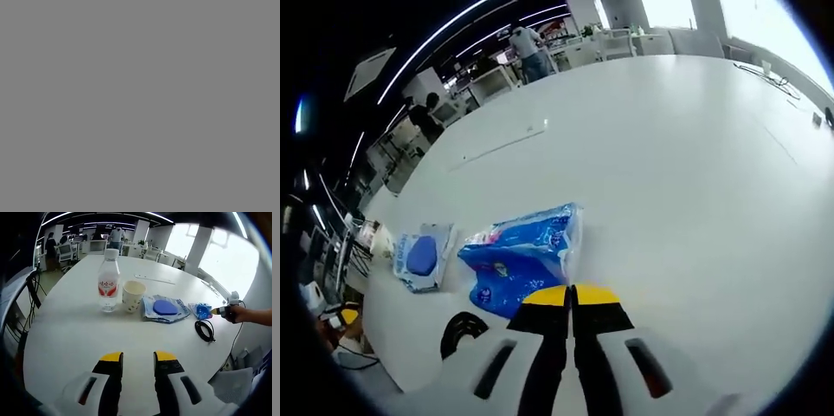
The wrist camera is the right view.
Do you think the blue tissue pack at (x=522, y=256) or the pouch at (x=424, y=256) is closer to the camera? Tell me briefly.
The blue tissue pack is closest.

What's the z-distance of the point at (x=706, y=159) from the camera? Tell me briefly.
19.1 centimetres or so.

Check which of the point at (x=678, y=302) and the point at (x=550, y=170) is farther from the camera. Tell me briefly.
It would be the point at (x=550, y=170).

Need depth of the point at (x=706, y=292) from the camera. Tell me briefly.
The depth is 11.1 centimetres.

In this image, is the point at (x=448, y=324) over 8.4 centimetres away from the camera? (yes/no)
yes

